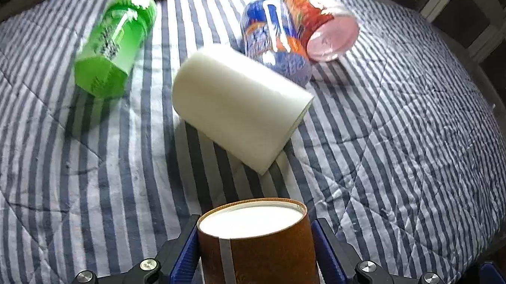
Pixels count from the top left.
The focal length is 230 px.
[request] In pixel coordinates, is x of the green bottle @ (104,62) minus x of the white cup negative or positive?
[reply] negative
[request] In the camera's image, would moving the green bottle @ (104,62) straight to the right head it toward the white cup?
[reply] yes
